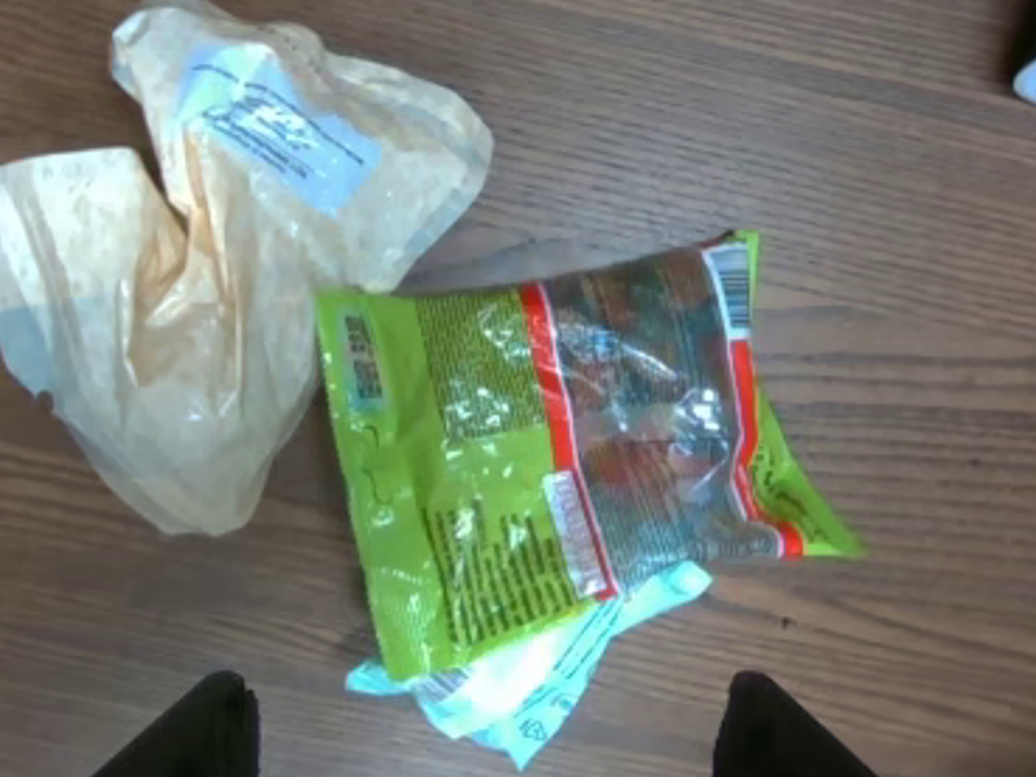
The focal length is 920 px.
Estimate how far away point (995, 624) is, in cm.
39.1
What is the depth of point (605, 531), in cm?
33.5
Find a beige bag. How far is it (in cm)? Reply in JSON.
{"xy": [324, 155], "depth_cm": 31.1}
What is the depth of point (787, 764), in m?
0.074
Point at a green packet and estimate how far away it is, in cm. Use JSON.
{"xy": [568, 464], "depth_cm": 33.8}
